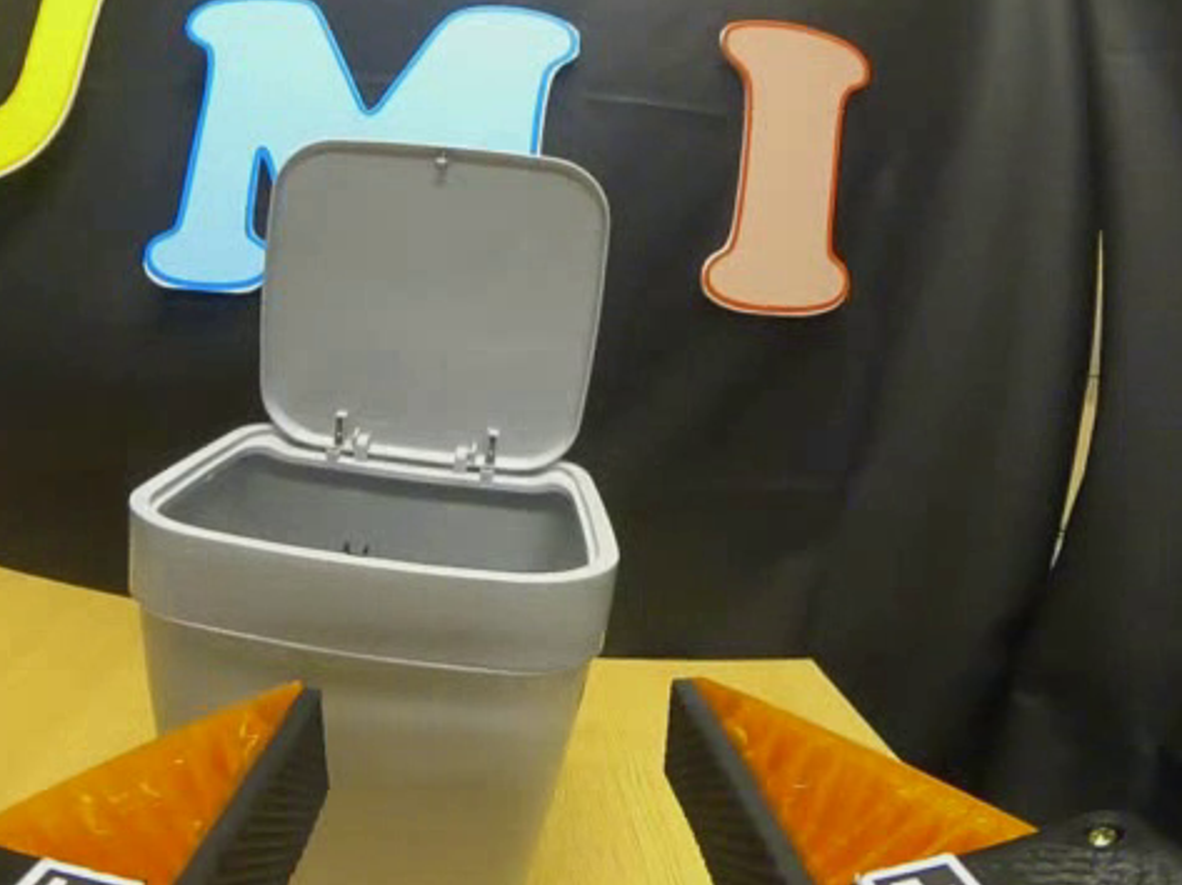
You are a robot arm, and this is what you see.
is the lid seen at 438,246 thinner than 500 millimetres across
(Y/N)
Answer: Y
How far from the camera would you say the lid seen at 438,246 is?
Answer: 431 millimetres
